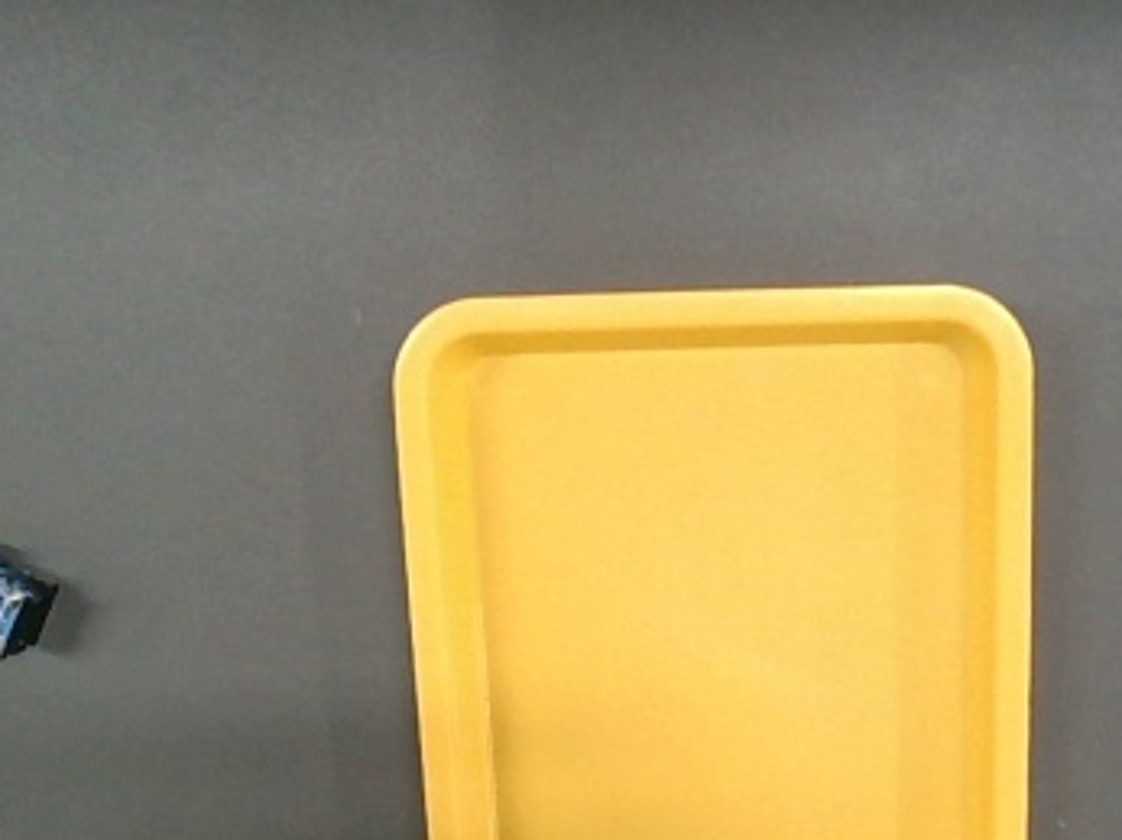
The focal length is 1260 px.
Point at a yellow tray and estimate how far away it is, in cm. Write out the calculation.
Position in the image: (718, 530)
Edges: (416, 667), (1026, 658)
Size in pixels = sqrt((1026 - 416)^2 + (667 - 658)^2) = 610 px
Real size: about 26.3 cm
Depth = focal length * real size / size in pixels = 1260 * 26.3 / 610 = 54.3 cm
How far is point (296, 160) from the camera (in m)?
0.540
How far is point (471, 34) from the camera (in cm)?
52.8
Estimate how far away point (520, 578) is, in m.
0.565
